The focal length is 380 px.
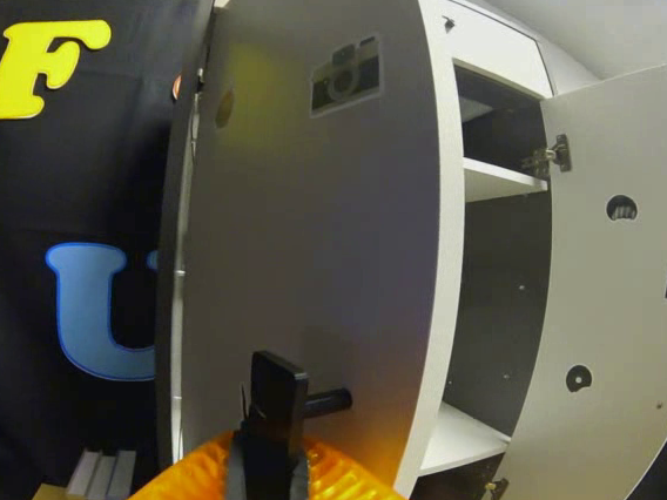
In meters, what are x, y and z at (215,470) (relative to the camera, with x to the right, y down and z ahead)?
(-0.034, 0.080, 0.096)

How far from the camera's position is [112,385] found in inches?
9.32

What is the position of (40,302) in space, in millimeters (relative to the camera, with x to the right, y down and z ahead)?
(-216, 43, 215)

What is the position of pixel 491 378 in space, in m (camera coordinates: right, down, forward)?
(0.114, 0.098, 0.232)

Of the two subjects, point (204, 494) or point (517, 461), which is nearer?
point (204, 494)

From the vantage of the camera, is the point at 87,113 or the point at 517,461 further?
the point at 87,113

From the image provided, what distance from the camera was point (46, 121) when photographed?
216 millimetres

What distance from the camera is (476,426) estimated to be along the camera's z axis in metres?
0.219

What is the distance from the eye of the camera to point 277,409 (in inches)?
3.99

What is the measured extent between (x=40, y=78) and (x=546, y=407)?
0.451m

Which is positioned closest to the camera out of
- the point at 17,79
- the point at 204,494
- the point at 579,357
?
the point at 204,494

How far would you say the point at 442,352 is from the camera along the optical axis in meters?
0.103

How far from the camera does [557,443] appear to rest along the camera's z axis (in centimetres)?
15.5

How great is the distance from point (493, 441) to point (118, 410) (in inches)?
10.92

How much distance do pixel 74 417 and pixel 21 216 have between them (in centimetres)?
19.0

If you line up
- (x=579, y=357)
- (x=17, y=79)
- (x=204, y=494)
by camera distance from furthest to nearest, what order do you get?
(x=17, y=79) → (x=579, y=357) → (x=204, y=494)

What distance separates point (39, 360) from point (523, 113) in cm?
40.7

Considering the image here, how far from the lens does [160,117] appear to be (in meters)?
0.255

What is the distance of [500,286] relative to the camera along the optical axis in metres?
0.239

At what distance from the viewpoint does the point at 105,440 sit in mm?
230

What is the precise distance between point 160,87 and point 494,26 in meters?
0.254

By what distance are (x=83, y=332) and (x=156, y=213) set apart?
0.120m
